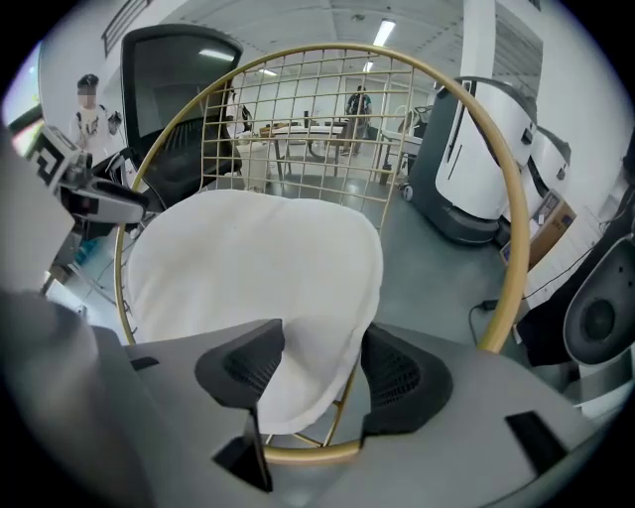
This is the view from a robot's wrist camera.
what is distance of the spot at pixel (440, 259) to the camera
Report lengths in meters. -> Approx. 0.725 m.
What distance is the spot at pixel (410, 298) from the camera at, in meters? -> Approx. 0.578 m.
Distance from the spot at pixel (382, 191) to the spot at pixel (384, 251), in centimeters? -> Approx. 80.6 cm.
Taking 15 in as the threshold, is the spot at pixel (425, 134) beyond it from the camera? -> Yes.
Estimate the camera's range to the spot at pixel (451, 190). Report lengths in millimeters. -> Approx. 725 mm.
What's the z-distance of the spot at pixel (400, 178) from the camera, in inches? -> Approx. 66.5 in.
